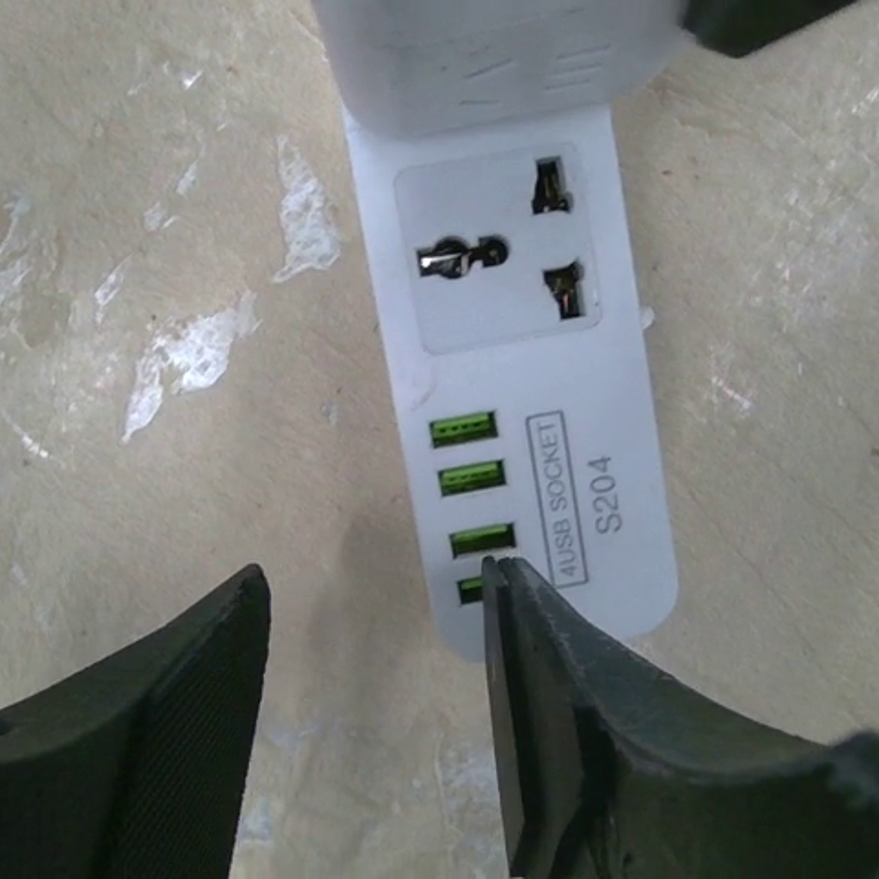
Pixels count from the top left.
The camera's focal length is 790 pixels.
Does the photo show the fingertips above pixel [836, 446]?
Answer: No.
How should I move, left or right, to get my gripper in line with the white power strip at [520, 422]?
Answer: Going by the photo, right.
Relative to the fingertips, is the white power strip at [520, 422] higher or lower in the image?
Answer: In the image, the white power strip at [520, 422] appears higher than the fingertips.
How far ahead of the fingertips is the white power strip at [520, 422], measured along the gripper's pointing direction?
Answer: Around 21 mm to go.
